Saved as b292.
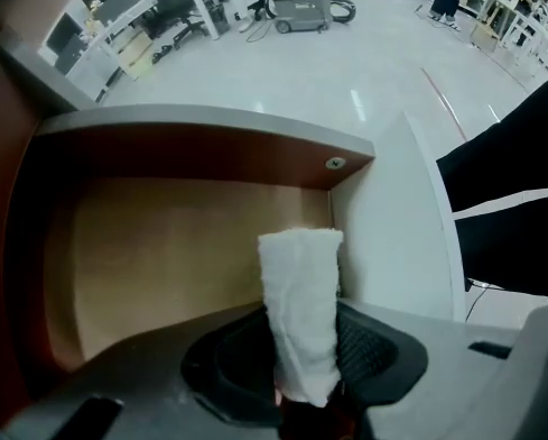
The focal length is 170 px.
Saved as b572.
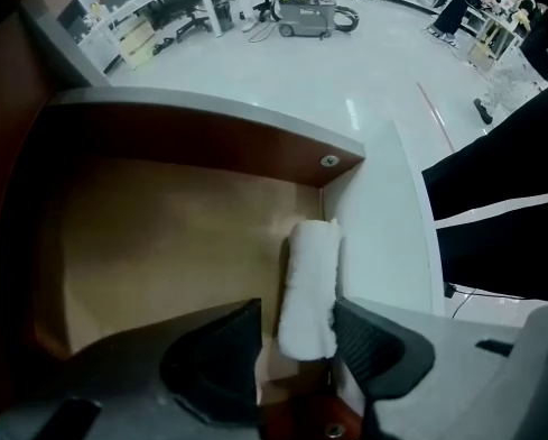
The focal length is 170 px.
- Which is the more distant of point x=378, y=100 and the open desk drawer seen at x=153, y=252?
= point x=378, y=100
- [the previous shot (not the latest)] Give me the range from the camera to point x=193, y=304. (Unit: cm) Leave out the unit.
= 10.0
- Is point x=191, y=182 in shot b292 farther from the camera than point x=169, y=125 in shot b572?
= Yes
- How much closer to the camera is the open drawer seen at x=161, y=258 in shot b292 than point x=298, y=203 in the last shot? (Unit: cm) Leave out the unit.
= 3.6
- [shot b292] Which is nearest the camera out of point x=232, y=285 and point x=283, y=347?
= point x=283, y=347
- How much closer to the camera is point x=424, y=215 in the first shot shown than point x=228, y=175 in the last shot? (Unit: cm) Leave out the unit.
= 5.9
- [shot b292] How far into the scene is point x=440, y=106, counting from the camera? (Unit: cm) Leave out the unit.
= 57.9
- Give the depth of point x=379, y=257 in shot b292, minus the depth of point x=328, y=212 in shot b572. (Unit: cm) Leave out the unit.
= -5.0
